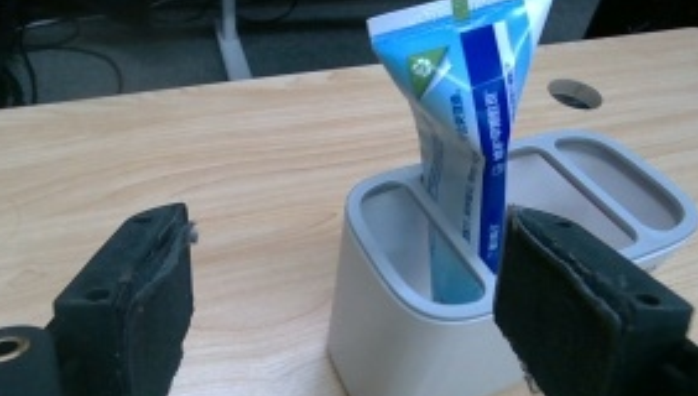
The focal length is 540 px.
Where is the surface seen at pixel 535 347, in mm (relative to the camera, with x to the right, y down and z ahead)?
(30, 25, 90)

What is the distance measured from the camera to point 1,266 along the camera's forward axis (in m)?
0.306

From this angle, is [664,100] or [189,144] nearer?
[189,144]

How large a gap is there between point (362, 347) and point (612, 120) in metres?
0.368

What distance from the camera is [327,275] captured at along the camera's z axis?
1.106 feet

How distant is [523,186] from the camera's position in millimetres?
281

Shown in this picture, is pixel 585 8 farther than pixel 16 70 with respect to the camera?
Yes

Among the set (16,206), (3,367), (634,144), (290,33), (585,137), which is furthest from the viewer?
(290,33)

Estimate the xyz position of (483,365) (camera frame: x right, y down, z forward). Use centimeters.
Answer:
(5.9, 7.4, 24.2)

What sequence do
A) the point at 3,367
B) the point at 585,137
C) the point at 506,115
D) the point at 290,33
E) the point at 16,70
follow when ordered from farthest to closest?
the point at 290,33 → the point at 16,70 → the point at 585,137 → the point at 506,115 → the point at 3,367

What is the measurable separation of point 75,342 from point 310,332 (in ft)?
0.815

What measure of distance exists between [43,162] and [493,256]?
1.051 ft

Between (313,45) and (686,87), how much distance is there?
1340 millimetres

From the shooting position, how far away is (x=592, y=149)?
284 mm

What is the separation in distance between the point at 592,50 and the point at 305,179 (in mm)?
372

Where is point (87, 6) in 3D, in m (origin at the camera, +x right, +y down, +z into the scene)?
(-0.771, -0.567, 1.526)

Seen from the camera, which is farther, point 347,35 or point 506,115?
point 347,35

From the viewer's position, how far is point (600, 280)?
0.077 meters

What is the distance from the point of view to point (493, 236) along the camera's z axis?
0.713ft

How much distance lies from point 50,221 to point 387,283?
0.249 metres

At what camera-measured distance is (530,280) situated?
0.092 metres

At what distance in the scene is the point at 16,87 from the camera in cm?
137.6

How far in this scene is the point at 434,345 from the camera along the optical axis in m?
0.204
